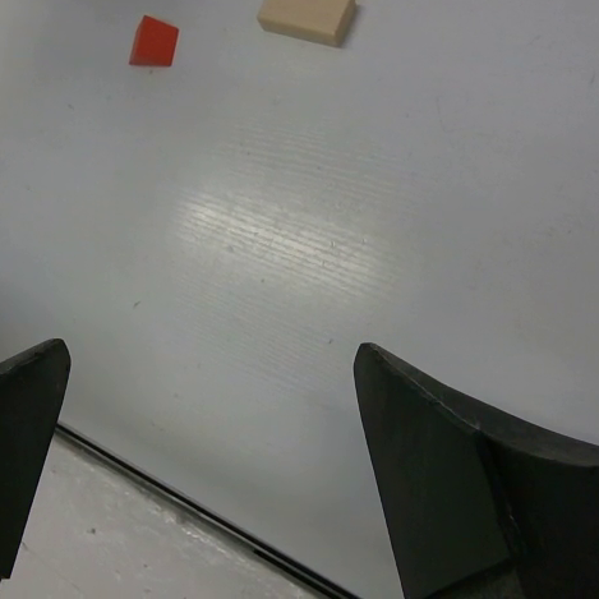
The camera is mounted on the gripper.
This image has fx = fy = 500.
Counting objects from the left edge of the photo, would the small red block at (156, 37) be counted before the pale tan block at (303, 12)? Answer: Yes
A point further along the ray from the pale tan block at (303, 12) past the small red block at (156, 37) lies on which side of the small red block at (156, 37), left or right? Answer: Left
